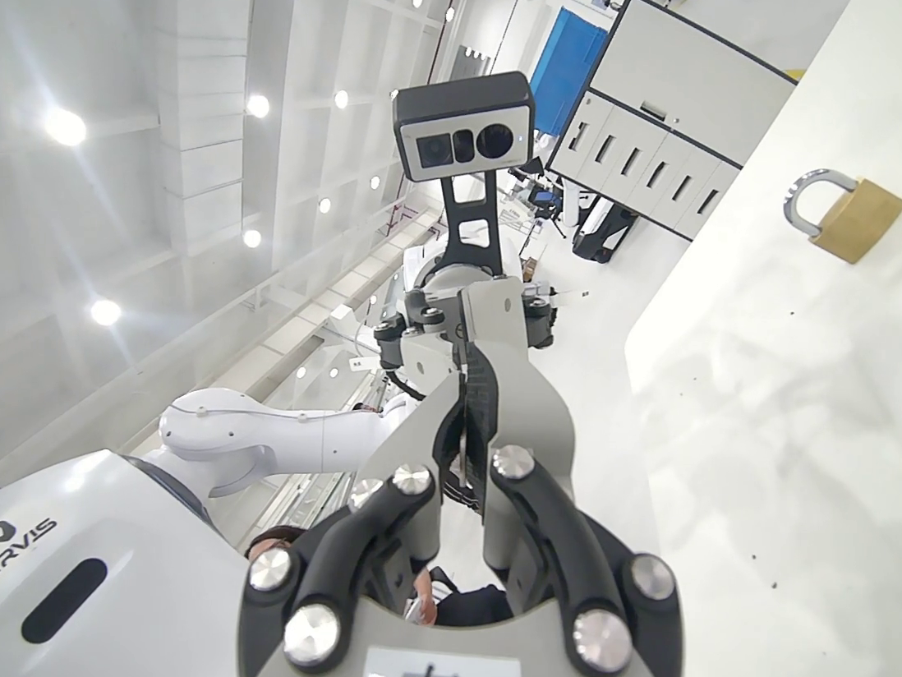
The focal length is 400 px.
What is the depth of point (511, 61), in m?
5.58
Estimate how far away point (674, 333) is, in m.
0.45
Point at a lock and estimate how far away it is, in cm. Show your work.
Pixel: (854, 218)
Edges: (819, 246), (857, 180)
Apparent span = √((857 − 819)² + (246 − 180)²) = 76 px
Real span ≈ 4.2 cm
Depth = focal length × real span / apparent span = 400 × 4.2 / 76 = 22.1 cm
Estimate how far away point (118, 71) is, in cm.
286.5
